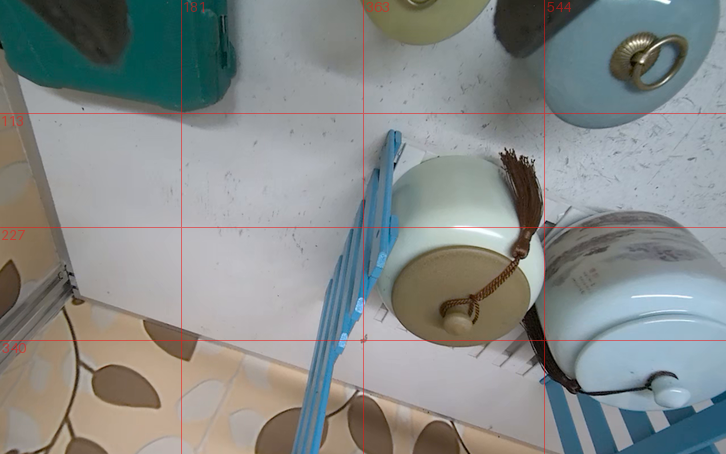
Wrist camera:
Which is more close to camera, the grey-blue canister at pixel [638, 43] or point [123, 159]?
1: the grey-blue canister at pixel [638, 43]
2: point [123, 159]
1: the grey-blue canister at pixel [638, 43]
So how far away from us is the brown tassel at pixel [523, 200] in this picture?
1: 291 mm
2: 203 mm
1: 291 mm
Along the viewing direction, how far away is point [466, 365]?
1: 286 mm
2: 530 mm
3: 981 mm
2: 530 mm
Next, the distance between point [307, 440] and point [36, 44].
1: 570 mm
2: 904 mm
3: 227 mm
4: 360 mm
4: 360 mm
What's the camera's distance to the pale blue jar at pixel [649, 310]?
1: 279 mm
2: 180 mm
1: 279 mm
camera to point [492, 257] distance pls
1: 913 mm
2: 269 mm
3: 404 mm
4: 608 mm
2: 269 mm
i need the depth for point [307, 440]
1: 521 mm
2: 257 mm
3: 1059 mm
2: 257 mm
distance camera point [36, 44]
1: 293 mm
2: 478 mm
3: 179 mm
1: 293 mm
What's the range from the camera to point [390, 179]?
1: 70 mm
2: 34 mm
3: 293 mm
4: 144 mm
3: 293 mm
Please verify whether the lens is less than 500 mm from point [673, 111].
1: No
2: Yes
2: Yes
